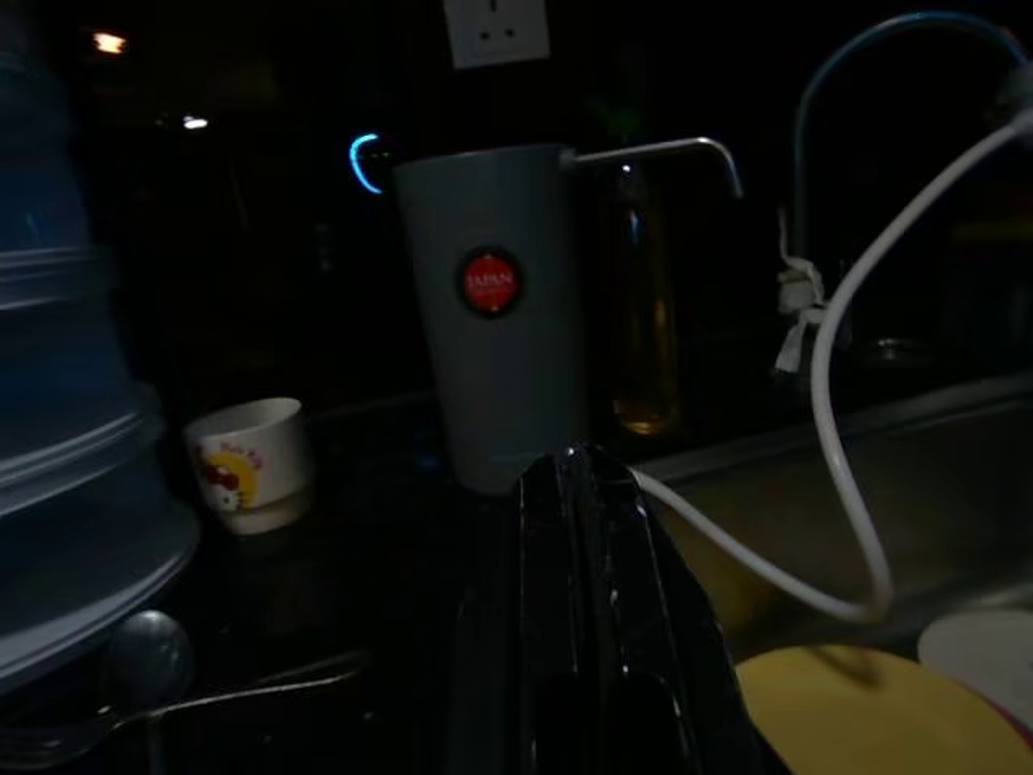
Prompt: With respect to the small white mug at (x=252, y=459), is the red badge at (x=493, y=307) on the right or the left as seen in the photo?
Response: right

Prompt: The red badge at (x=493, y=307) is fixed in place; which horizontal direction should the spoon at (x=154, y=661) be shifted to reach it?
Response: right

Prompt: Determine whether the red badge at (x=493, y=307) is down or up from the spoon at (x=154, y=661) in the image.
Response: up

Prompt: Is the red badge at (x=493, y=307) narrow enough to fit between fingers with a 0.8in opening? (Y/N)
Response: N

